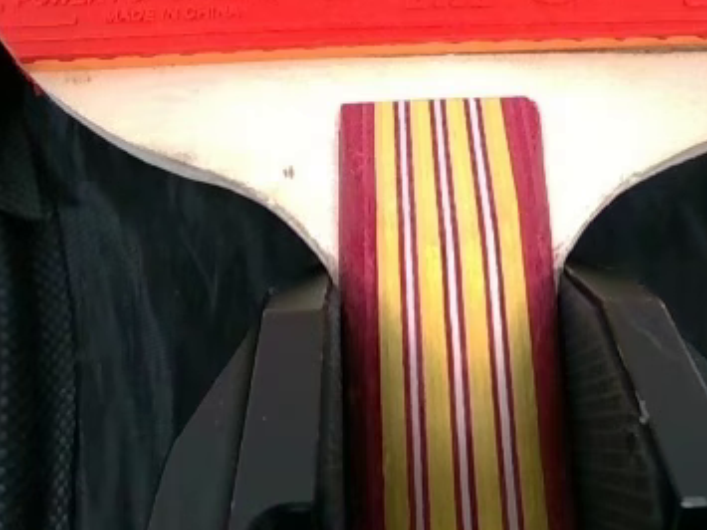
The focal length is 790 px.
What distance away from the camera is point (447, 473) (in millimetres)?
79

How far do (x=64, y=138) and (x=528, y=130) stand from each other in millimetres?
70

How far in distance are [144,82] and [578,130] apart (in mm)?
56

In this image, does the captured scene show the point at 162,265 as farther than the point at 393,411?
Yes

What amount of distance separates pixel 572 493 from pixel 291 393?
0.032 m

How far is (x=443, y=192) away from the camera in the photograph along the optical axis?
91 millimetres

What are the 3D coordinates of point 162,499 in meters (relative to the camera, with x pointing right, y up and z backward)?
(-0.015, -0.018, -0.063)

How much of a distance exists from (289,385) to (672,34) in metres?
0.071

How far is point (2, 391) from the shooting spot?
10.6 centimetres

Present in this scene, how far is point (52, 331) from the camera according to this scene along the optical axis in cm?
11.2

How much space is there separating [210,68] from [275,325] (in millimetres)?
44

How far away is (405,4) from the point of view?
0.333 ft

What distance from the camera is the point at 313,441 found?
0.065m

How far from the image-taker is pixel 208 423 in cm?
6.8

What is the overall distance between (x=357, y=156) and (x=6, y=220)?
2.14 inches

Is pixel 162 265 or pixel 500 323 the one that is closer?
pixel 500 323

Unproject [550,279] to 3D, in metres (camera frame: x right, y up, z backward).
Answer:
(0.022, -0.002, -0.087)

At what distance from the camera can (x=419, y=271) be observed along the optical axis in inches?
3.38

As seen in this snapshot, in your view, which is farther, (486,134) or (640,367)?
(486,134)

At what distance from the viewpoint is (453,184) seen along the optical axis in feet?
0.301

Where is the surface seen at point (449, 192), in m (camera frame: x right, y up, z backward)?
(0.011, 0.009, -0.091)
